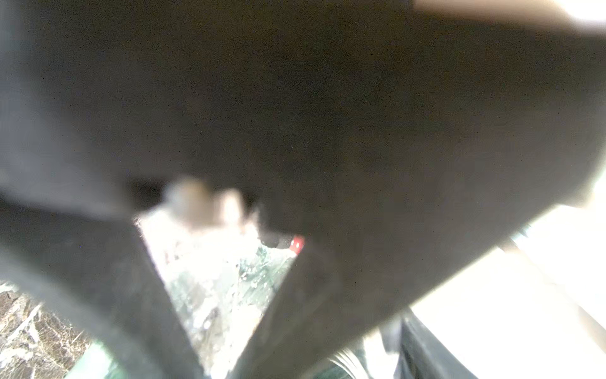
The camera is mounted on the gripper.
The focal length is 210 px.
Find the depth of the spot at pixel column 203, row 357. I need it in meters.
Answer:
~0.07 m.
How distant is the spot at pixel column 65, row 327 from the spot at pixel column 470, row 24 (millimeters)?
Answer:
~410 mm.
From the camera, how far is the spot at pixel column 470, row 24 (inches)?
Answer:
~1 in.
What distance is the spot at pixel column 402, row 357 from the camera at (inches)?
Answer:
~3 in.
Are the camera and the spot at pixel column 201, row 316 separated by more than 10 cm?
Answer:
Yes.
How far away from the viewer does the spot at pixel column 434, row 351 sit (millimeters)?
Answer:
~64 mm.
